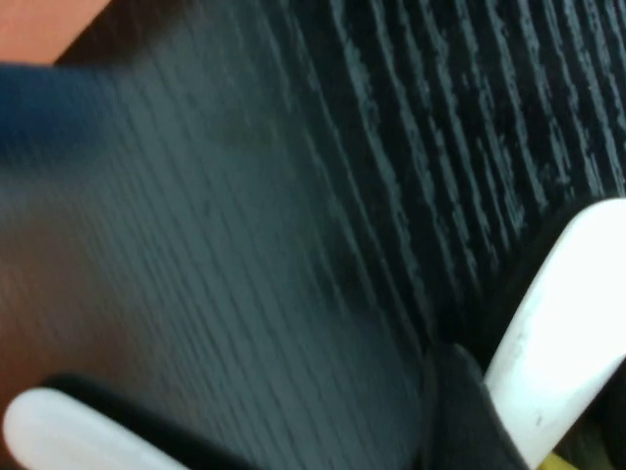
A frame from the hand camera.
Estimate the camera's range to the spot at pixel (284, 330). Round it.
13 centimeters
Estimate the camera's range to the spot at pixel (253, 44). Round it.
12 centimeters
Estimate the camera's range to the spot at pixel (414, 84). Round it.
11 centimeters
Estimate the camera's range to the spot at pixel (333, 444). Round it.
13 centimeters
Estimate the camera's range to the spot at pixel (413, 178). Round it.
12 centimeters
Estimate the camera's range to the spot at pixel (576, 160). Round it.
11 centimeters
